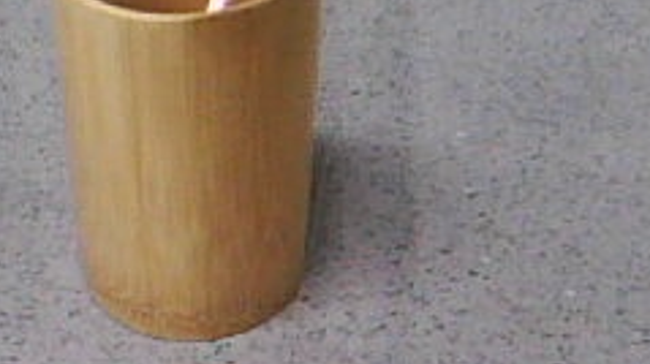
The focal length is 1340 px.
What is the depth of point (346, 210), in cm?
49.7
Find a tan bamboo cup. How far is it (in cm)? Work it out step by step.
Location: (189, 101)
Opposite edges: (66, 108), (314, 108)
Apparent size = 314 - 66 = 248 px
Actual size ≈ 7.5 cm
Distance from the camera = focal length × actual size / apparent size = 1340 × 7.5 / 248 = 40.5 cm
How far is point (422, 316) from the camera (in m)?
0.458
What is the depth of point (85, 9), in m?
0.365
